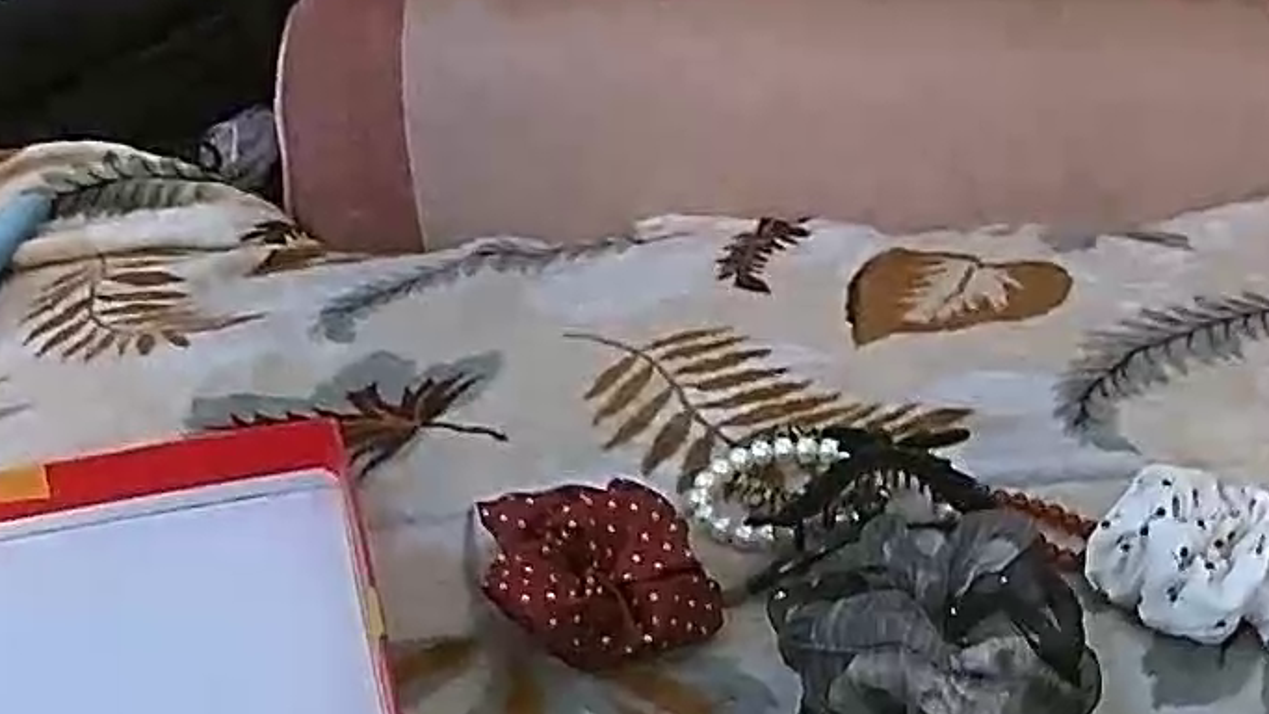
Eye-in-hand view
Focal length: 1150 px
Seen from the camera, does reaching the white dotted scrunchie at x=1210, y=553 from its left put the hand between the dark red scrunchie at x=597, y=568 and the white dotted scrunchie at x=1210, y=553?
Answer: Yes.
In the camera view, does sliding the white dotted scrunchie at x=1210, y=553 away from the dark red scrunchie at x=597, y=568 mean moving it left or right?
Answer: Right.
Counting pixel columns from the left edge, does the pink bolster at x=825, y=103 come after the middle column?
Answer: Yes.
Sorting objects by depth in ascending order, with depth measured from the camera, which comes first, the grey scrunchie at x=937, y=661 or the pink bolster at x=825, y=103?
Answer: The grey scrunchie.
